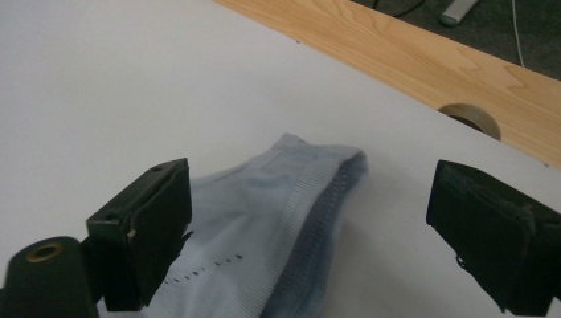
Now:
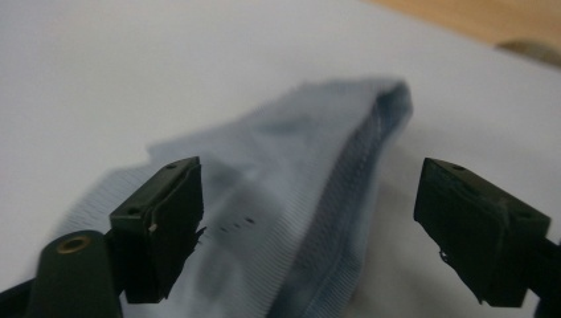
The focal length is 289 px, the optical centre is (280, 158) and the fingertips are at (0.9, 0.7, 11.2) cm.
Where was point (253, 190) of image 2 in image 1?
[242, 231]
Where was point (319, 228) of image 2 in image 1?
[295, 261]
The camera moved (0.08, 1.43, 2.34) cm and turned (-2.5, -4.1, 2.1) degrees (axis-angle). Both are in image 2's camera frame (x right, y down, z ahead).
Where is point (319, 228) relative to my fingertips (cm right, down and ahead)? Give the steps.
Match in image 1: (295, 261)
Lens distortion: small
Corrected for the turn = (295, 261) rotated by (2.5, 4.1, -2.1) degrees = (319, 247)
Disparity in y = 247 - 228 = 19 px
Pixels from centre = 247 - 158 = 89 px
Depth = (focal length × move down - pixels from centre × move ahead) / disparity = (289 × 1.43 - 89 × 2.34) / 19 = (413.27 - 208.26) / 19 = 205.01 / 19 = 10.8 cm
Right of the camera = (x - centre x) × depth / focal length = (319 - 280) × 10.8 / 289 = 1.5 cm
Down from the camera = (y - centre y) × depth / focal length = (228 - 158) × 10.8 / 289 = 2.6 cm
From the fingertips = (right, down, depth) - fingertips = (1.5, 2.6, 10.8) - (0.9, 0.7, 11.2) = (0.6, 1.9, -0.4) cm
Between the fingers? maybe
